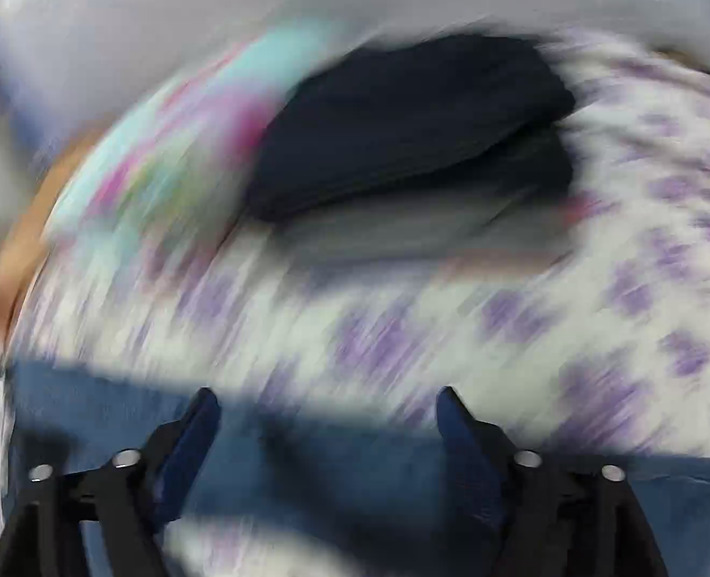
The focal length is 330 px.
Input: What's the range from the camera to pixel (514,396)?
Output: 17.1cm.
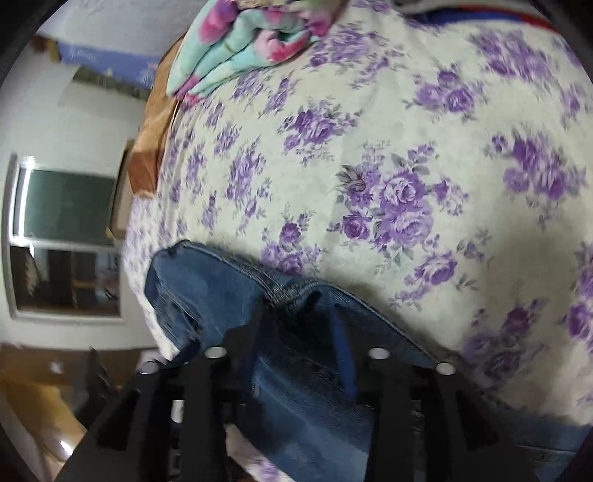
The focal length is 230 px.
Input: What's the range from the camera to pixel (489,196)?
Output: 8.8cm.
